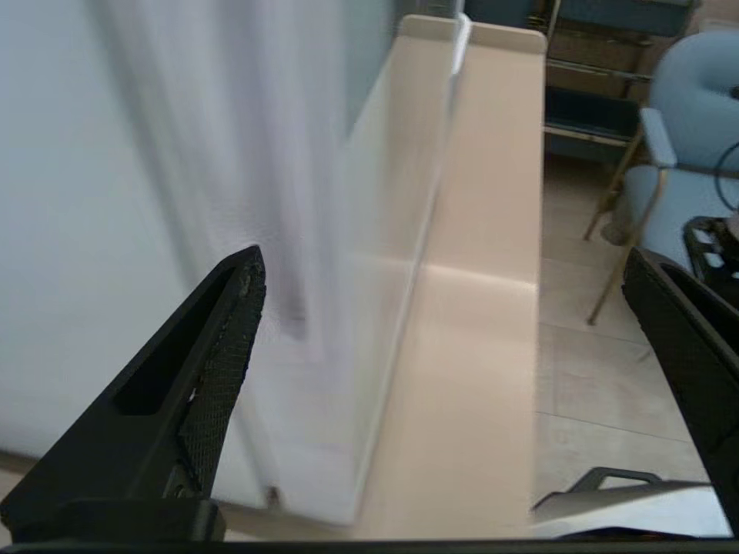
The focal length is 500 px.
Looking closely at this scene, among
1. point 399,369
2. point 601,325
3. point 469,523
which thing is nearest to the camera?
point 469,523

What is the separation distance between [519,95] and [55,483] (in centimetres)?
77.8

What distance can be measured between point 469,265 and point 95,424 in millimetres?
412

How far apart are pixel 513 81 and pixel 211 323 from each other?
782 millimetres

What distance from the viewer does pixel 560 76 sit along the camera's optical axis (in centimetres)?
186.3

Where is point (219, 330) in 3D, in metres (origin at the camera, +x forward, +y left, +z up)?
(0.098, 0.029, -0.010)

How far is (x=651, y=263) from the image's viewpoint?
112 mm

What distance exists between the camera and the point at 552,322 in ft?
5.354

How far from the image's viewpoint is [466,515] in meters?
0.304

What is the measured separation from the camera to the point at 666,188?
130.6 centimetres

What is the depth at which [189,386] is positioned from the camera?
8.4 centimetres

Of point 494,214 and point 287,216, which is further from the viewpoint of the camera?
point 494,214

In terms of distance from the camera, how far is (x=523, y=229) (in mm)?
504

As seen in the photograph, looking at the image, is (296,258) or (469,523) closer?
(296,258)

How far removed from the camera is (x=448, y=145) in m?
0.616

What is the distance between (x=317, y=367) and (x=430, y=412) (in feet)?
0.670

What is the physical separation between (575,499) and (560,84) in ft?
5.005

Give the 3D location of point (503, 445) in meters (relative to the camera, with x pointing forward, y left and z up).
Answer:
(0.337, -0.092, -0.116)

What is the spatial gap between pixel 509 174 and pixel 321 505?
1.423 feet

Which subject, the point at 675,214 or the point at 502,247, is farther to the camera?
the point at 675,214

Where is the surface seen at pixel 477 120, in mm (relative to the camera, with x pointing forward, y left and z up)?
(671, -147, 212)

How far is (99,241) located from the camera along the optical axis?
0.144m

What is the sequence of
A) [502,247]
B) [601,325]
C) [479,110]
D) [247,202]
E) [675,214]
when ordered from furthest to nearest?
[601,325], [675,214], [479,110], [502,247], [247,202]
